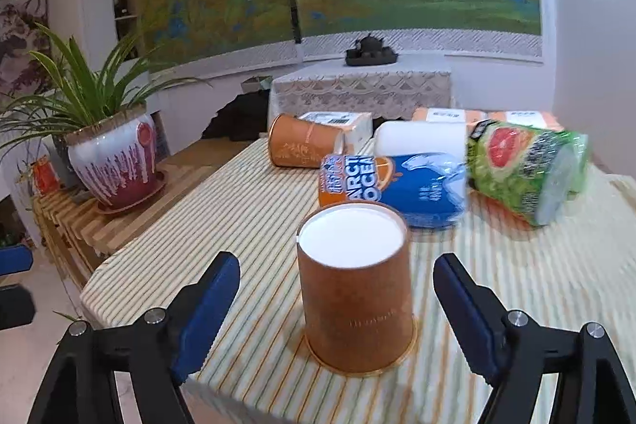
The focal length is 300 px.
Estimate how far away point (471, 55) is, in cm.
147.6
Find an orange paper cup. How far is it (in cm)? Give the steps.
Location: (298, 143)
Edge pixels: (268, 139), (343, 144)
Apparent size = √((343 − 268)² + (144 − 139)²) = 75 px
True size ≈ 9.7 cm
Distance = focal length × true size ÷ apparent size = 300 × 9.7 ÷ 75 = 38.8 cm
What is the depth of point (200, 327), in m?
0.073
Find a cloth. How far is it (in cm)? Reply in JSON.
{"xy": [391, 90], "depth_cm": 104.2}
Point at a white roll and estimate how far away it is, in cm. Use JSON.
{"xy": [396, 136], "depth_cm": 30.1}
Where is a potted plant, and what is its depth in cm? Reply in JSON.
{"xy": [105, 123], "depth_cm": 31.6}
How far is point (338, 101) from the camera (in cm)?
112.8
